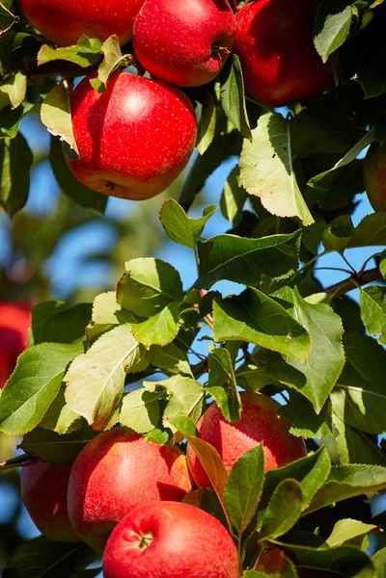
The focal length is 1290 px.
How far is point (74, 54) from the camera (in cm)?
77.4
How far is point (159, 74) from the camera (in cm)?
80.3
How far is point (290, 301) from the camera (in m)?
0.74
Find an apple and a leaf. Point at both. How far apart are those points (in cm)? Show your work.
Apple: pixel (131, 136), depth ≈ 79.0 cm
Leaf: pixel (319, 348), depth ≈ 73.1 cm
Gap across the image ≈ 16.7 cm
Depth gap = 79.0 - 73.1 = 5.9 cm
Distance = √(gap across the image² + depth gap²) = √(16.7² + 5.9²) = 17.7 cm
